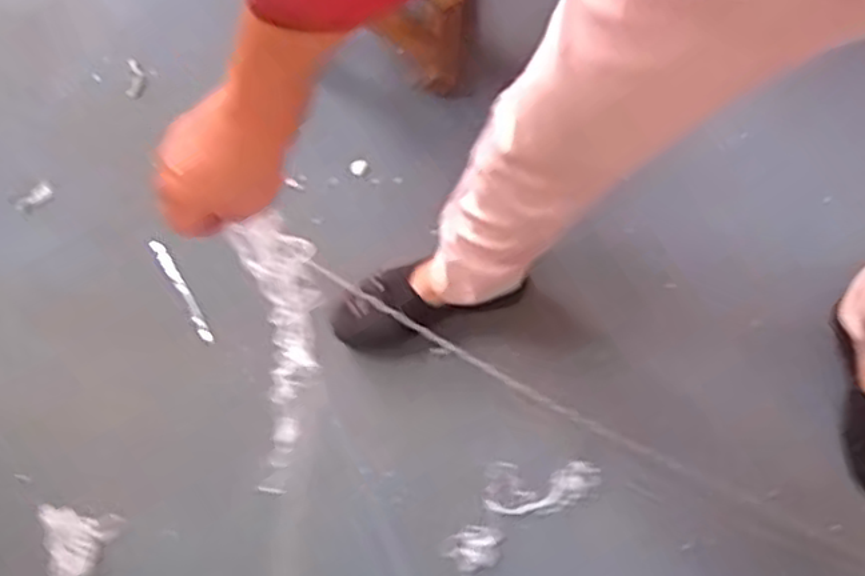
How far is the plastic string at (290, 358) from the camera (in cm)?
61.9
